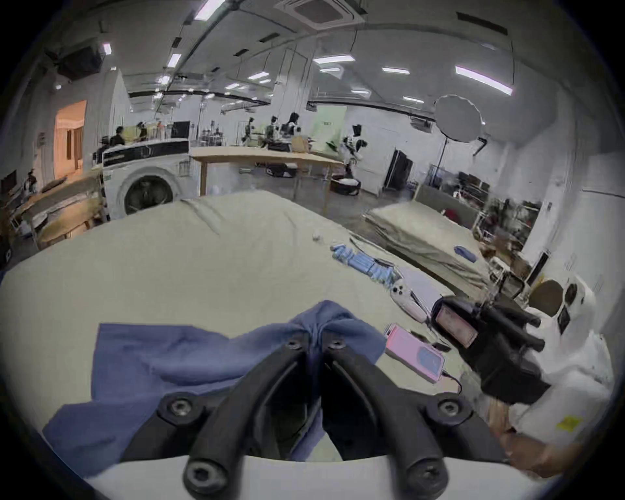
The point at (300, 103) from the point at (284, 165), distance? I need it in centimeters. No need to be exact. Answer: 356 centimetres.
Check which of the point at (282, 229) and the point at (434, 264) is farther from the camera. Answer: The point at (434, 264).
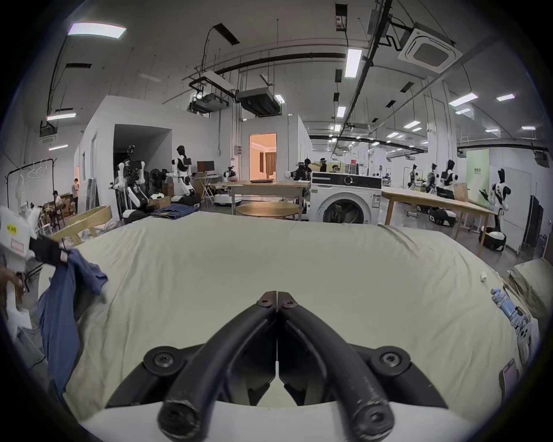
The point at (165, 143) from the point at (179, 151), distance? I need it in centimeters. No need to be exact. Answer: 166 centimetres.
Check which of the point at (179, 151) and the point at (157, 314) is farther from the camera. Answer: The point at (179, 151).
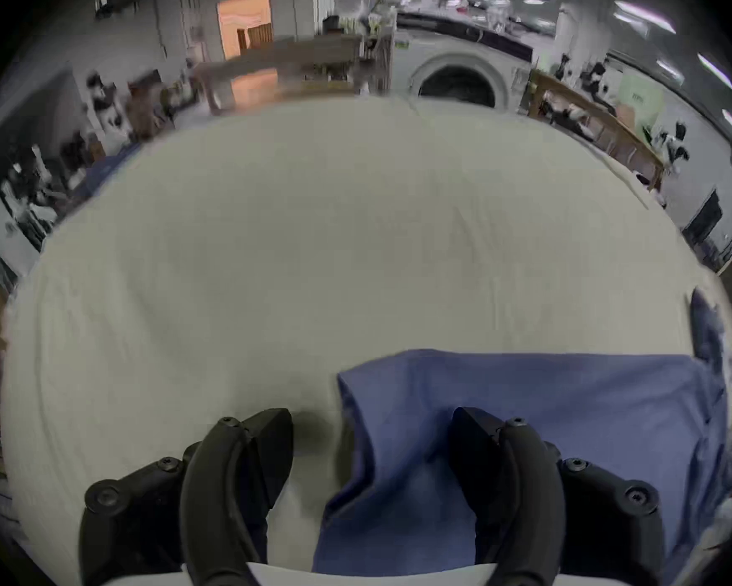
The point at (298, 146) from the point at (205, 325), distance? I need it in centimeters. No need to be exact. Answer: 21 centimetres.
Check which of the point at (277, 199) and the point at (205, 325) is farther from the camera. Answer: The point at (277, 199).
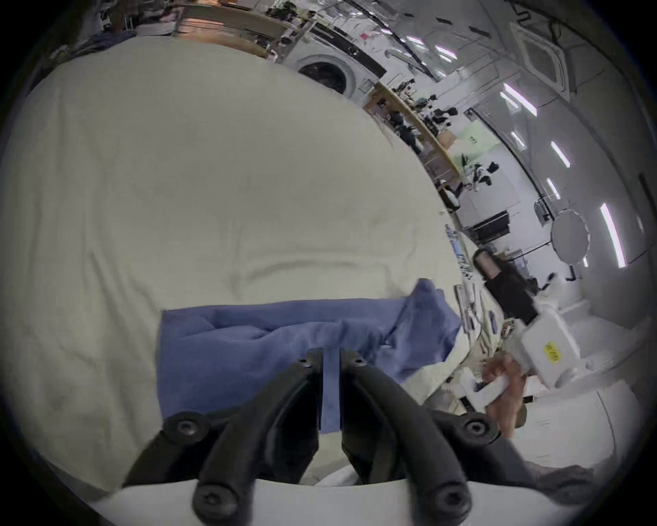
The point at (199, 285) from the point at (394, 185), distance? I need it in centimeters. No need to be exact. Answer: 54 centimetres.
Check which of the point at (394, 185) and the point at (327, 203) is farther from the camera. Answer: The point at (394, 185).
